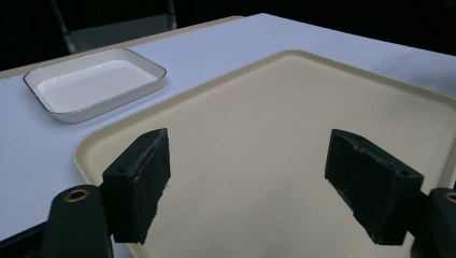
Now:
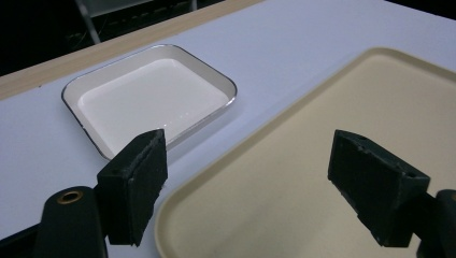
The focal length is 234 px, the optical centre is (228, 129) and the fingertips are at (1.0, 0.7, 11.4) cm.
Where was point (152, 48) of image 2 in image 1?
[107, 51]
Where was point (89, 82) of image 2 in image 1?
[49, 72]
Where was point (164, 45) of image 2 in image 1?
[117, 49]
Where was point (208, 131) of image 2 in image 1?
[139, 101]
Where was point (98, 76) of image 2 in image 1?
[58, 69]
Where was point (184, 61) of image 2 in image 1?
[132, 60]
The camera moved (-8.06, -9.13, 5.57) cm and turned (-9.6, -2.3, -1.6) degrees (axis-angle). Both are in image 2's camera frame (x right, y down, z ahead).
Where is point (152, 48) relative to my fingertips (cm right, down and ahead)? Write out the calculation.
Match in image 1: (107, 51)
Lens distortion: small
Without the rotation = (107, 51) rotated by (9.6, 2.3, 1.6) degrees = (113, 3)
Parallax in y = 3 - 48 = -45 px
Pixels from centre = 3 - 129 = -126 px
Depth = (focal length * move down - pixels from centre * move ahead) / parallax = (234 * (-9.13) - (-126) * 5.57) / (-45) = (-2136.42 - (-701.82)) / (-45) = -1434.6 / (-45) = 31.9 cm
Right of the camera = (x - centre x) * depth / focal length = (152 - 228) * 31.9 / 234 = -10.4 cm
Down from the camera = (y - centre y) * depth / focal length = (48 - 129) * 31.9 / 234 = -11.0 cm
From the fingertips = (right, down, depth) - fingertips = (-10.4, -11.0, 31.9) - (1.0, 0.7, 11.4) = (-11.4, -11.7, 20.5) cm
Between the fingers? no
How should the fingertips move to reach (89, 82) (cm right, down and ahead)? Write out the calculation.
Match in image 1: (49, 72)
Lens distortion: small
Without the rotation = (49, 72) rotated by (9.6, 2.3, 1.6) degrees = (56, 26)
Parallax in y = 26 - 82 = -56 px
Pixels from centre = 26 - 129 = -103 px
Depth = (focal length * move down - pixels from centre * move ahead) / parallax = (234 * (-9.13) - (-103) * 5.57) / (-56) = (-2136.42 - (-573.71)) / (-56) = -1562.71 / (-56) = 27.9 cm
Right of the camera = (x - centre x) * depth / focal length = (89 - 228) * 27.9 / 234 = -16.6 cm
Down from the camera = (y - centre y) * depth / focal length = (82 - 129) * 27.9 / 234 = -5.6 cm
From the fingertips = (right, down, depth) - fingertips = (-16.6, -5.6, 27.9) - (1.0, 0.7, 11.4) = (-17.6, -6.3, 16.5) cm
Between the fingers? no
